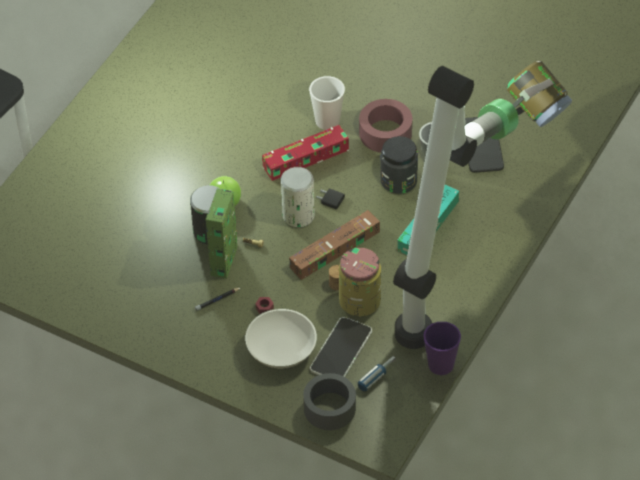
How far back from the lens is the spot at pixel (307, 148) (m)? No need to be exact. Leave out the unit.
4.7

So is the spot at pixel (370, 129) further from the camera than 8 meters, would you say? (Y/N)
N

Along the viewing direction, how far away is the box at (334, 244) (m)? No need to be exact. Leave out the unit.
4.6

The spot at pixel (466, 461) — depth (m)? No need to be exact. Leave out the unit.
5.3

I need the actual distance from the box at (334, 244) to the spot at pixel (438, 181), not the on-screen one. Answer in m. No need to be exact. Leave out the unit.
0.5

I'm checking: the bowl at (281, 338) further than 8.9 meters from the camera? (Y/N)
N

